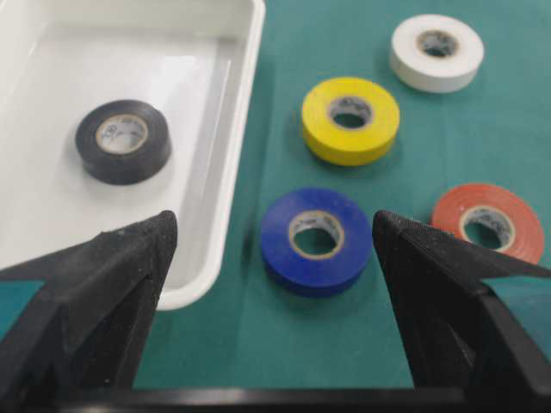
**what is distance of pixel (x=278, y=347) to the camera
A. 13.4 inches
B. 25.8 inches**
A.

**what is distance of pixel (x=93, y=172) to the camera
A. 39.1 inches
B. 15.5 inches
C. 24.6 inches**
B.

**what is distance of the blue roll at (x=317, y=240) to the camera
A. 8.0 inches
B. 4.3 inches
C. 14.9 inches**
C.

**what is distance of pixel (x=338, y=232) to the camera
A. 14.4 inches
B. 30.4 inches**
A.

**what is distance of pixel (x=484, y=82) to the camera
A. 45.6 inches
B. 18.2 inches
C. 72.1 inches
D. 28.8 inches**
B.

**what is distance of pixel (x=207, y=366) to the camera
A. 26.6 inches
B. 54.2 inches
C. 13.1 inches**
C.

